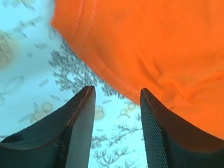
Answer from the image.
- Depth order question: does the sleeve hem at (86, 28) come after point (211, 86) going away from the camera? Reply YES or NO.
- NO.
- What's the range from the camera to point (91, 88)? (Unit: centimeters) Reply in plain English.
- Roughly 14.3cm.
- What is the depth value of point (206, 92)? (Unit: centimeters) Reply in plain English.
- Roughly 22.6cm from the viewpoint.
- Find the distance between point (191, 23) and the camera. (Unit: centimeters) Reply in plain English.
- It's 18.6cm away.
